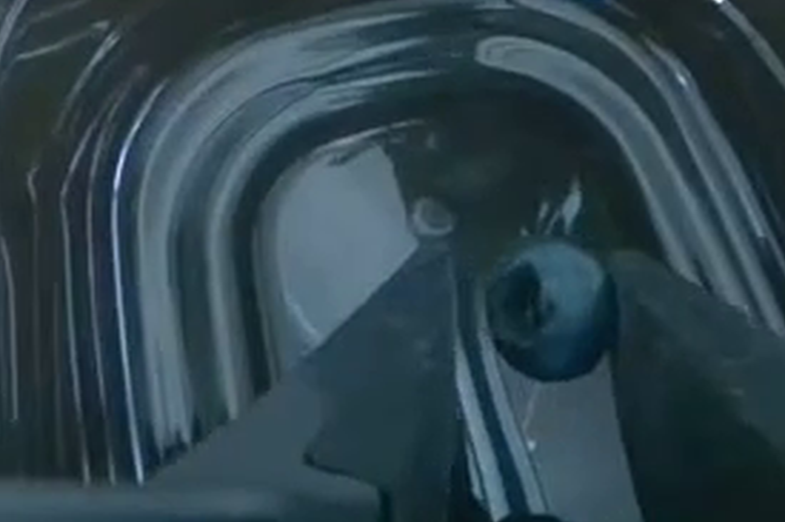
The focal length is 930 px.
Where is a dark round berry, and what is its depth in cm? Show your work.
Location: (552, 309)
Edges: (550, 241), (550, 380)
Size in the image = 380 - 241 = 139 px
True size ≈ 1.5 cm
Distance from the camera = focal length · true size / size in the image = 930 · 1.5 / 139 = 10.0 cm
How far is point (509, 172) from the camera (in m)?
0.178
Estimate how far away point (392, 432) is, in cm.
6.2
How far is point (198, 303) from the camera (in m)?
0.161
